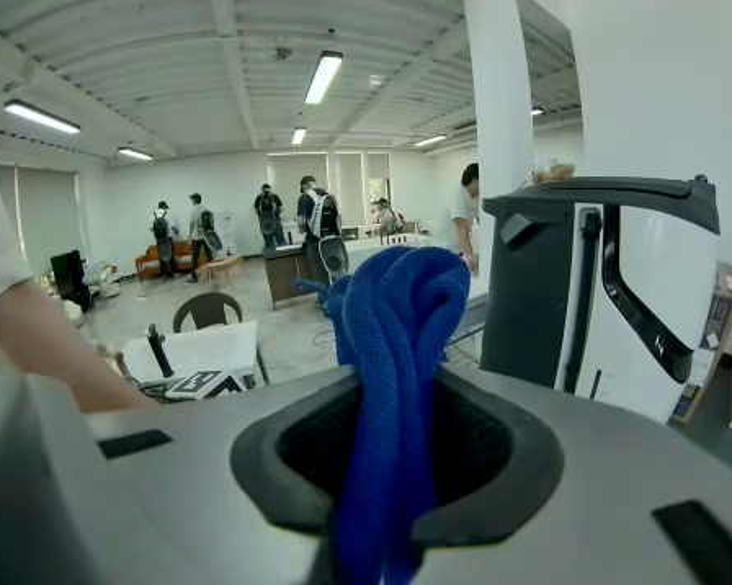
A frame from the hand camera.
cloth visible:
true
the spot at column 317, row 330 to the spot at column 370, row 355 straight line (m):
2.55
